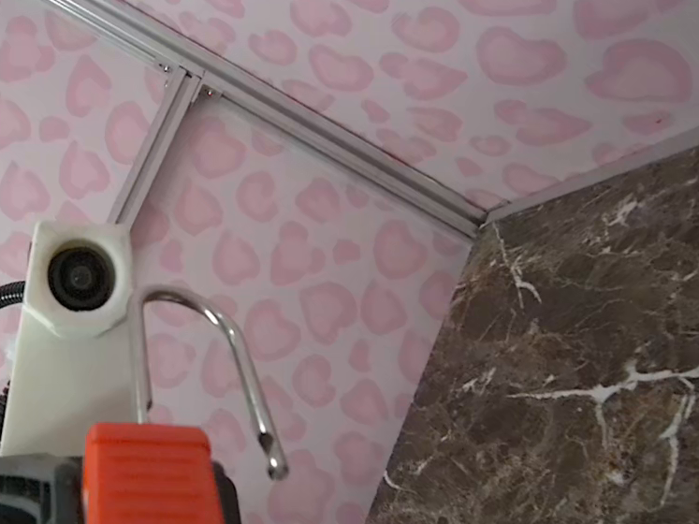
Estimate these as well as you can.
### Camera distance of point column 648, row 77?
About 0.610 metres

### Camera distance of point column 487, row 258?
About 0.784 metres

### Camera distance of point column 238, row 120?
About 0.801 metres

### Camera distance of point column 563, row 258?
About 0.669 metres

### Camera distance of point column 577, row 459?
About 0.528 metres

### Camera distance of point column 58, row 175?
About 0.698 metres

